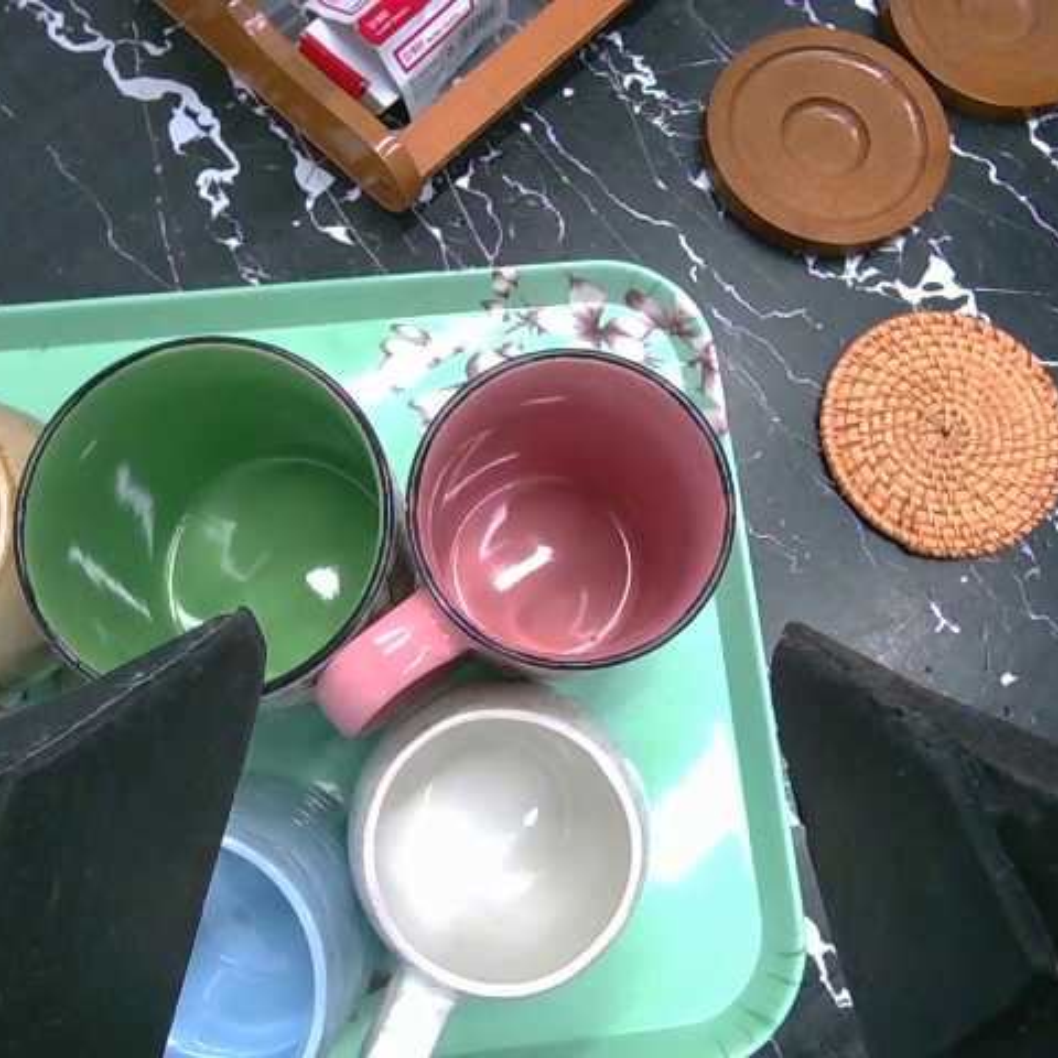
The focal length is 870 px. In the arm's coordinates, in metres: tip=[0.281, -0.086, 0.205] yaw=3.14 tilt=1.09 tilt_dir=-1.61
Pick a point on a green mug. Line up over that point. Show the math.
Green mug: pixel (208, 483)
Spot straight below the gripper: (494, 675)
Offset right in the image ≈ -0.104 m
Offset up in the image ≈ 0.074 m
Image right, in the arm's axes = (cos(yaw), sin(yaw)) = (cos(3.14), sin(3.14)) = (-1.000, 0.002)
Image up, in the arm's axes = (-sin(yaw), cos(yaw)) = (-0.002, -1.000)
Move = offset right × image right + offset up × image up = -0.104 × (-1.000, 0.002) + 0.074 × (-0.002, -1.000) = (0.104, -0.074) m
Target = tip + move = (0.281, -0.086) + (0.104, -0.074) = (0.385, -0.160) m
Length of the move = √(0.104² + (-0.074)²) = 0.128 m
Lined up before the move (within 0.02 m)? 0.128 ≥ 0.02, so no
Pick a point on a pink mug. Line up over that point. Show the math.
Pink mug: pixel (569, 497)
Spot straight below the gripper: (494, 675)
Offset right in the image ≈ 0.032 m
Offset up in the image ≈ 0.073 m
Image right, in the arm's axes = (cos(yaw), sin(yaw)) = (cos(3.14), sin(3.14)) = (-1.000, 0.002)
Image up, in the arm's axes = (-sin(yaw), cos(yaw)) = (-0.002, -1.000)
Move = offset right × image right + offset up × image up = 0.032 × (-1.000, 0.002) + 0.073 × (-0.002, -1.000) = (-0.032, -0.073) m
Target = tip + move = (0.281, -0.086) + (-0.032, -0.073) = (0.249, -0.159) m
Length of the move = √((-0.032)² + (-0.073)²) = 0.080 m
Lined up before the move (within 0.02 m)? 0.080 ≥ 0.02, so no
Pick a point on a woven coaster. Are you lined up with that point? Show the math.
Woven coaster: pixel (946, 430)
Spot straight below the gripper: (494, 675)
Offset right in the image ≈ 0.191 m
Offset up in the image ≈ 0.106 m
Image right, in the arm's axes = (cos(yaw), sin(yaw)) = (cos(3.14), sin(3.14)) = (-1.000, 0.002)
Image up, in the arm's axes = (-sin(yaw), cos(yaw)) = (-0.002, -1.000)
Move = offset right × image right + offset up × image up = 0.191 × (-1.000, 0.002) + 0.106 × (-0.002, -1.000) = (-0.191, -0.106) m
Target = tip + move = (0.281, -0.086) + (-0.191, -0.106) = (0.090, -0.192) m
Length of the move = √((-0.191)² + (-0.106)²) = 0.218 m
Lined up (within 0.02 m)? 0.218 ≥ 0.02, so no
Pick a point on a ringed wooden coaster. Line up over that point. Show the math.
Ringed wooden coaster: pixel (825, 126)
Spot straight below the gripper: (494, 675)
Offset right in the image ≈ 0.149 m
Offset up in the image ≈ 0.247 m
Image right, in the arm's axes = (cos(yaw), sin(yaw)) = (cos(3.14), sin(3.14)) = (-1.000, 0.002)
Image up, in the arm's axes = (-sin(yaw), cos(yaw)) = (-0.002, -1.000)
Move = offset right × image right + offset up × image up = 0.149 × (-1.000, 0.002) + 0.247 × (-0.002, -1.000) = (-0.149, -0.247) m
Target = tip + move = (0.281, -0.086) + (-0.149, -0.247) = (0.132, -0.333) m
Length of the move = √((-0.149)² + (-0.247)²) = 0.288 m
Lined up before the move (within 0.02 m)? 0.288 ≥ 0.02, so no
